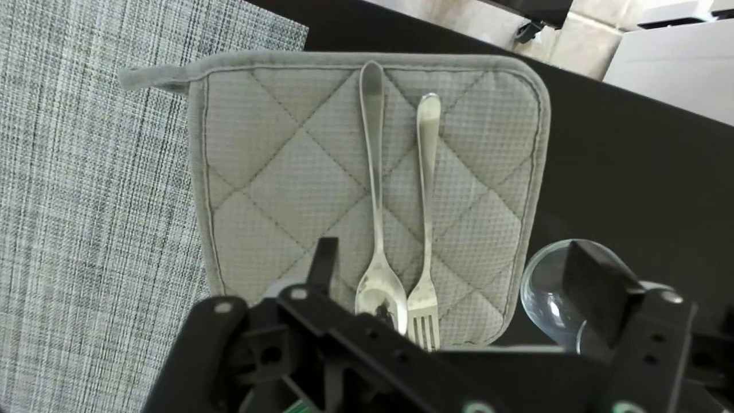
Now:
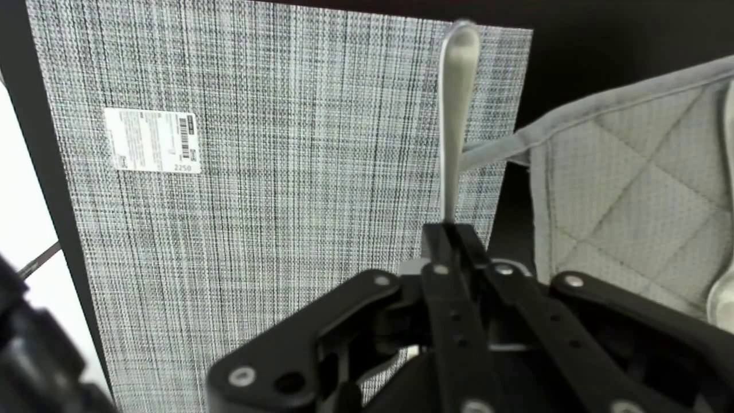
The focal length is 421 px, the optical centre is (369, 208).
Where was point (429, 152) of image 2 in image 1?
hidden
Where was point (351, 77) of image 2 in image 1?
[131, 17]
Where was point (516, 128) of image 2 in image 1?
hidden
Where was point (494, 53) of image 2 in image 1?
[265, 35]
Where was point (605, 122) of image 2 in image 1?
[260, 76]
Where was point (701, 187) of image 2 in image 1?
[347, 165]
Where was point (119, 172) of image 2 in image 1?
out of view
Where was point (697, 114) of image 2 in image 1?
[343, 94]
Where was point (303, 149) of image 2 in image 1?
[75, 73]
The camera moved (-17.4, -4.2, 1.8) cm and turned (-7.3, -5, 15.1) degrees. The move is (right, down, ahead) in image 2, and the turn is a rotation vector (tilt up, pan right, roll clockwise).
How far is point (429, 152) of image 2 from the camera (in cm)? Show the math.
Match in image 1: hidden, so can't triangulate
Estimated depth ~ 32.1 cm
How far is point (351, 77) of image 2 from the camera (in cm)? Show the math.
Match in image 1: (131, 17)
Lens distortion: small
With the camera's turn undone = (131, 17) rotated by (7.3, 5, -15.1) degrees = (117, 27)
Disparity in x = 117 - 351 = -234 px
Pixels from centre = 117 - 369 = -252 px
Depth = (focal length * move right - pixels from centre * move ahead) / disparity = (421 * (-17.4) - (-252) * 1.8) / (-234) = (-7325.4 - (-453.6)) / (-234) = -6871.8 / (-234) = 29.4 cm
